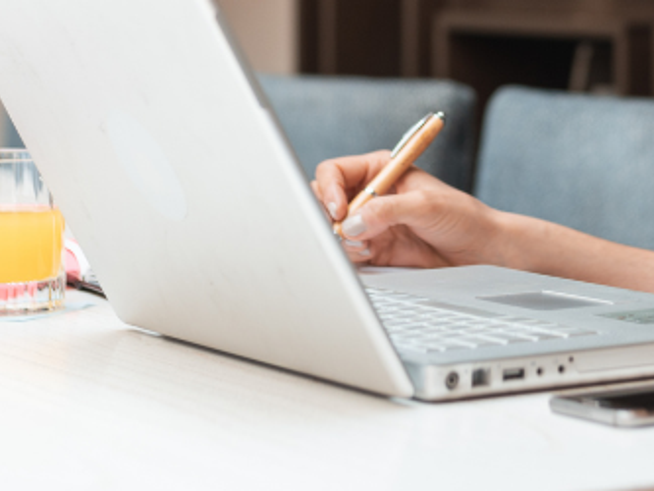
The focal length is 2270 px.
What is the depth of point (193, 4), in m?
0.934
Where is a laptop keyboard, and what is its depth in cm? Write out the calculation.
Pixel: (458, 325)
Edge pixels: (374, 309), (599, 332)
Apparent span = sqrt((599 - 374)^2 + (332 - 309)^2) = 226 px
Actual span: about 10.7 cm
Distance = focal length * actual span / apparent span = 2270 * 10.7 / 226 = 107.5 cm
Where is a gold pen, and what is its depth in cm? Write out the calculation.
Pixel: (397, 162)
Edge pixels: (336, 234), (442, 112)
Apparent span = sqrt((442 - 336)^2 + (234 - 112)^2) = 162 px
Actual span: about 9.8 cm
Distance = focal length * actual span / apparent span = 2270 * 9.8 / 162 = 137.3 cm
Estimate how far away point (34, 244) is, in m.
1.288
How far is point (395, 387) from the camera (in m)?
0.991
